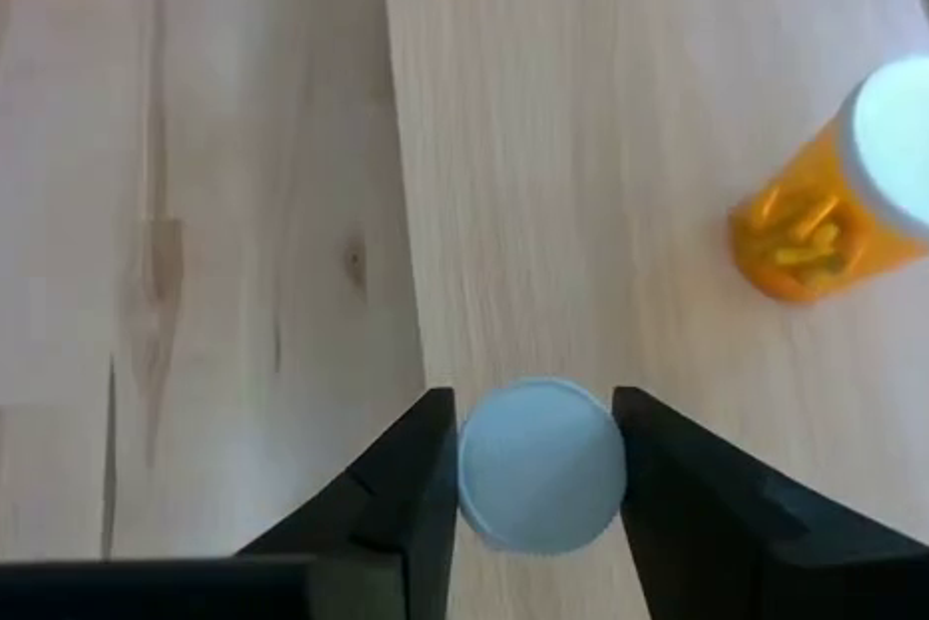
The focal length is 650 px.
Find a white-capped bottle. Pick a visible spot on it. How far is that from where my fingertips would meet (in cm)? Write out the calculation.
Where the fingertips would meet: pixel (552, 422), depth ≈ 10.9 cm
White-capped bottle: pixel (541, 465), depth ≈ 9.8 cm
Ahead = object depth − fingertip depth = 9.8 − 10.9 = -1.1 cm
Right of the fingertips ≈ -0.3 cm
Down from the fingertips ≈ 0.5 cm
Total distance = √(ahead² + right² + down²) = √((-1.1)² + (-0.3)² + 0.5²) = 1.2 cm
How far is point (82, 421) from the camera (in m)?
0.213
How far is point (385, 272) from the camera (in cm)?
23.7
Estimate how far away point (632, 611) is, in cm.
17.2
